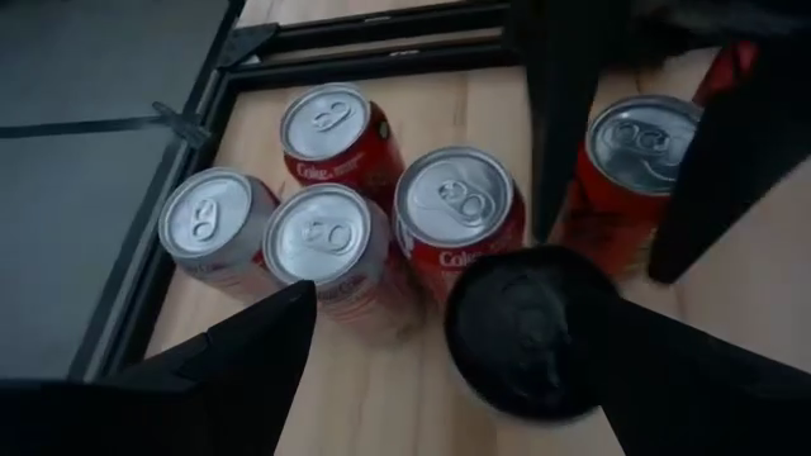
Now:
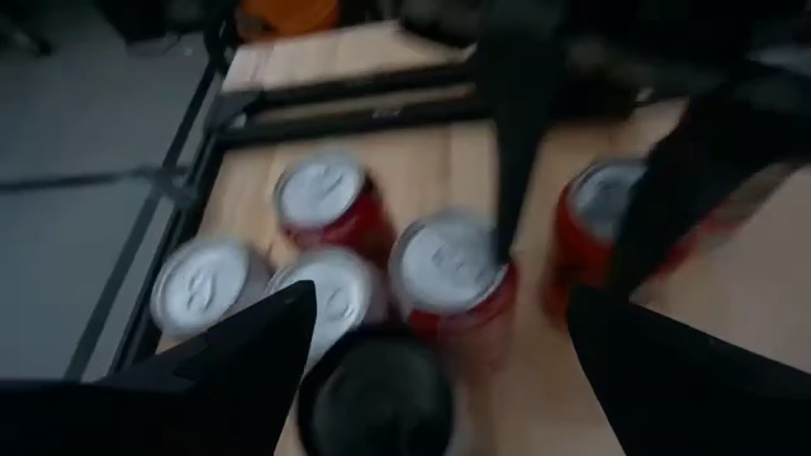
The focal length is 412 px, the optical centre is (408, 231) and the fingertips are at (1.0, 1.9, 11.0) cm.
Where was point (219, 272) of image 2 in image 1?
[224, 203]
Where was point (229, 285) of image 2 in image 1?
[234, 215]
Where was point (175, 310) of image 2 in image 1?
[181, 237]
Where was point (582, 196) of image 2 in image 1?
[601, 136]
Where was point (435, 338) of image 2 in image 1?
[432, 275]
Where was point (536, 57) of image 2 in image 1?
out of view
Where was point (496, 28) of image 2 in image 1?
out of view
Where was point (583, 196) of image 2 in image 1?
[603, 136]
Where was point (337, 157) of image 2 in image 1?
[344, 92]
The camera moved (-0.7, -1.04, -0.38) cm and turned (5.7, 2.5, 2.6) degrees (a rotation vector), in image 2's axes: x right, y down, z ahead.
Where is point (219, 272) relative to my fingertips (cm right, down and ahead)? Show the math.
Match in image 1: (224, 203)
Lens distortion: small
Corrected for the turn = (224, 203) rotated by (-5.7, -2.5, -2.6) degrees = (202, 253)
Disparity in y = 253 − 272 = -19 px
Pixels from centre = 253 − 231 = 22 px
Depth = (focal length × move down − pixels from centre × move ahead) ÷ disparity = (412 × (-1.04) − 22 × (-0.38)) ÷ (-19) = (-428.48 − (-8.36)) ÷ (-19) = -420.12 ÷ (-19) = 22.1 cm
Right of the camera = (x − centre x) × depth ÷ focal length = (219 − 408) × 22.1 ÷ 412 = -10.1 cm
Down from the camera = (y − centre y) × depth ÷ focal length = (272 − 231) × 22.1 ÷ 412 = 2.2 cm
From the fingertips = (right, down, depth) − fingertips = (-10.1, 2.2, 22.1) − (1.0, 1.9, 11.0) = (-11.1, 0.3, 11.1) cm
If I closed now, would that point be between the fingertips? no
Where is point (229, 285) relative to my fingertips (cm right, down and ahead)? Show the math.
Match in image 1: (234, 215)
Lens distortion: small
Corrected for the turn = (234, 215) rotated by (-5.7, -2.5, -2.6) degrees = (212, 265)
Disparity in y = 265 − 285 = -20 px
Pixels from centre = 265 − 231 = 34 px
Depth = (focal length × move down − pixels from centre × move ahead) ÷ disparity = (412 × (-1.04) − 34 × (-0.38)) ÷ (-20) = (-428.48 − (-12.92)) ÷ (-20) = -415.56 ÷ (-20) = 20.8 cm
Right of the camera = (x − centre x) × depth ÷ focal length = (229 − 408) × 20.8 ÷ 412 = -9.0 cm
Down from the camera = (y − centre y) × depth ÷ focal length = (285 − 231) × 20.8 ÷ 412 = 2.7 cm
From the fingertips = (right, down, depth) − fingertips = (-9.0, 2.7, 20.8) − (1.0, 1.9, 11.0) = (-10.0, 0.8, 9.8) cm
If I closed now, would that point be between the fingertips? no
